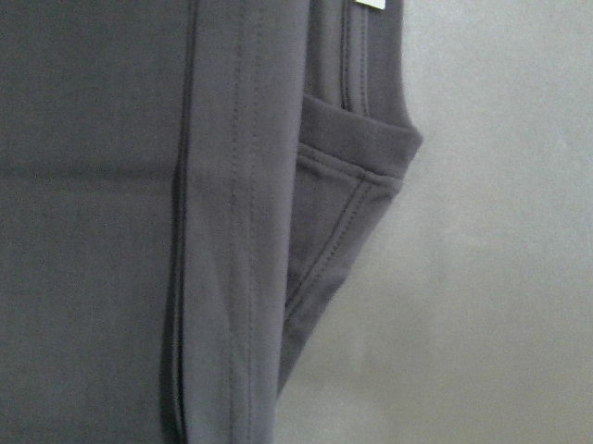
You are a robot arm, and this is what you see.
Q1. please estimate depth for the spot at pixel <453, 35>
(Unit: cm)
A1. approx. 16.5 cm

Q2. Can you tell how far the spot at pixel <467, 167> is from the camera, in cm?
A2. approx. 16.7 cm

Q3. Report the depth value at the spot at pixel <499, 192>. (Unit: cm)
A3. approx. 17.0 cm

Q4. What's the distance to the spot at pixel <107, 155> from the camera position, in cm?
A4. approx. 13.7 cm

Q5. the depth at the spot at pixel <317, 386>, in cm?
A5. approx. 15.4 cm

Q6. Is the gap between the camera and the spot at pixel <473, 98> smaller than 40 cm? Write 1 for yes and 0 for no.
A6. 1

